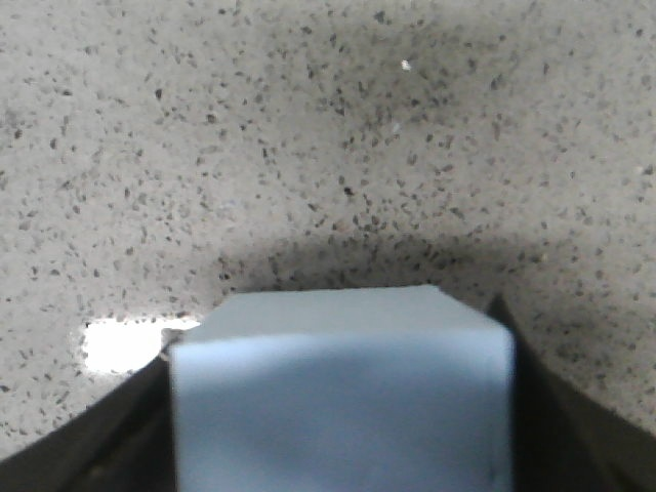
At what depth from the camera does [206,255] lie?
0.15m

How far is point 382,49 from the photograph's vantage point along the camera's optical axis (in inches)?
5.75

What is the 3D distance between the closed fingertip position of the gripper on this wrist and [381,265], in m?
0.04

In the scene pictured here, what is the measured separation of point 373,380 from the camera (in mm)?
87

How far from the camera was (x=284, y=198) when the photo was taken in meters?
0.15

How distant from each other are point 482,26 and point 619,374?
0.11 m

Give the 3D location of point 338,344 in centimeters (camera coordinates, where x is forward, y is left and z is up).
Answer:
(8.7, -0.2, -1.9)

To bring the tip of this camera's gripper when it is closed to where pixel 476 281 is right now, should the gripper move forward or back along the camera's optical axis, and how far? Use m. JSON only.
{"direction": "forward", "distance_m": 0.031}

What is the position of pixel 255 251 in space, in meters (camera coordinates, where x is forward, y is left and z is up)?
(0.147, 0.020, -0.005)

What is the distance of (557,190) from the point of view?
14.7 centimetres

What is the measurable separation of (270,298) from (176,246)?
0.112 feet

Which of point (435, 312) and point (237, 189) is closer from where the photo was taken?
point (435, 312)

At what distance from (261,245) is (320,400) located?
0.220 feet

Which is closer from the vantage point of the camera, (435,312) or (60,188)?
(435,312)

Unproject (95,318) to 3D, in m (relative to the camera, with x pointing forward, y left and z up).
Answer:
(0.147, 0.066, -0.024)

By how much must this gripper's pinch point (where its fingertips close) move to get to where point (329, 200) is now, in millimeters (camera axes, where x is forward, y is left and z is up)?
(30, 2, 42)

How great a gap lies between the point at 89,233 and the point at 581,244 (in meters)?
0.14

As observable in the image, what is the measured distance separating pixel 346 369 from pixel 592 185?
103 millimetres

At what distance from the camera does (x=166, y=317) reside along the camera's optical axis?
0.15 m

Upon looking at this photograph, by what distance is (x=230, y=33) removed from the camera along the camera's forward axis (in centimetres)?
14.6

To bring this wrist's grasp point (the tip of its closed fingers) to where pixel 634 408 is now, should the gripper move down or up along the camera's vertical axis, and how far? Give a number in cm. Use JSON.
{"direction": "down", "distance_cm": 1.9}

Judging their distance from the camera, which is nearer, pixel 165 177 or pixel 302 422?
pixel 302 422

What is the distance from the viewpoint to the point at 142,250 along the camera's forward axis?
0.15 meters

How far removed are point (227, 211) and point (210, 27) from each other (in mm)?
53

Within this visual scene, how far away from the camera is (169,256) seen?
0.15 m
